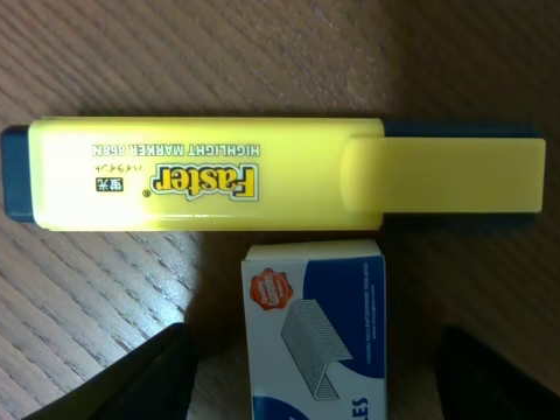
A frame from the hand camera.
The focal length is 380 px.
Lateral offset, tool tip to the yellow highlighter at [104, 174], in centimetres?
4.3 cm to the left.
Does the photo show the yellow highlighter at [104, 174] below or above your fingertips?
Above.
